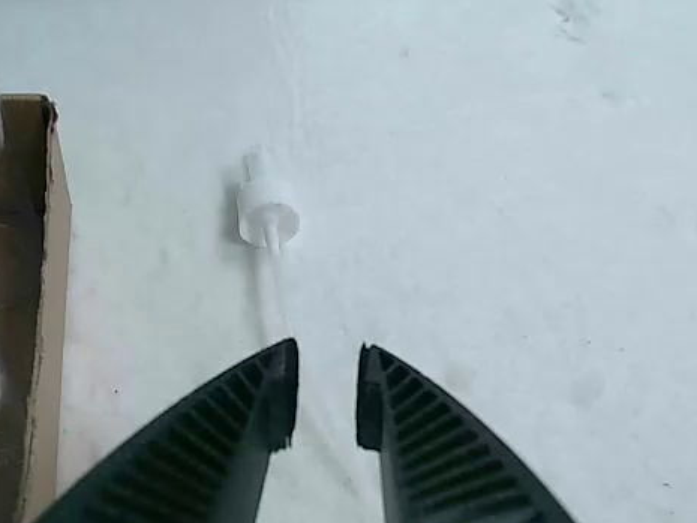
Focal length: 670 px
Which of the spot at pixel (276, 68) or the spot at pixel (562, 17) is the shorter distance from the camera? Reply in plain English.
The spot at pixel (276, 68).
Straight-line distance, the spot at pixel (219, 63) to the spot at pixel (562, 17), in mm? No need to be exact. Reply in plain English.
Estimated: 227 millimetres.
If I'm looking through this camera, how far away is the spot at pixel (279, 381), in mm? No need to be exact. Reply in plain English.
It's 127 millimetres away.
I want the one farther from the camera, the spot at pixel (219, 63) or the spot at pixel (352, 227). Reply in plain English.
the spot at pixel (219, 63)
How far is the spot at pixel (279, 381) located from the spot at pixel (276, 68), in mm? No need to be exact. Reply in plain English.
I'd say 269 millimetres.
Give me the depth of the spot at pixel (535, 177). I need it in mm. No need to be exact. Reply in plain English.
The spot at pixel (535, 177) sits about 337 millimetres away.
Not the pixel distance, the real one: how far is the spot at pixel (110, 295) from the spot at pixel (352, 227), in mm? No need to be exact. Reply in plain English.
Looks like 106 millimetres.
